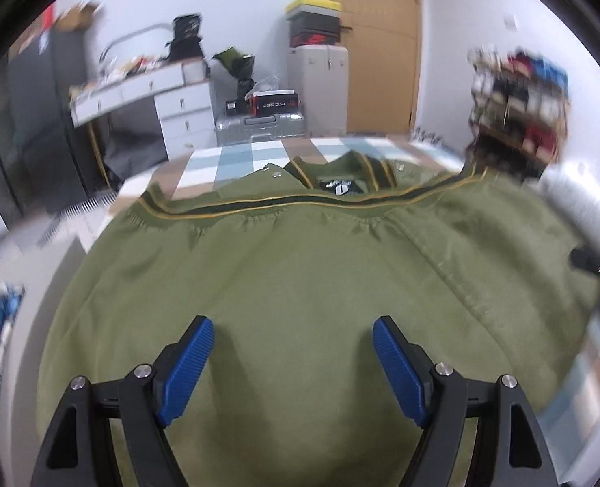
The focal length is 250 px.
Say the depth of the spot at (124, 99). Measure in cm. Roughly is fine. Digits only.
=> 97
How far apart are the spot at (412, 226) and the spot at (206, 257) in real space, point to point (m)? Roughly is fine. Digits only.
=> 0.17
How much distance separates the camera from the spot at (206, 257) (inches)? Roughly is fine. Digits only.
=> 7
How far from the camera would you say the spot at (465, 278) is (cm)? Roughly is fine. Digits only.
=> 15
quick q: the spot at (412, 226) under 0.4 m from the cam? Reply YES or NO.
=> YES
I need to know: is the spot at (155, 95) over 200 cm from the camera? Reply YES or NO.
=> NO
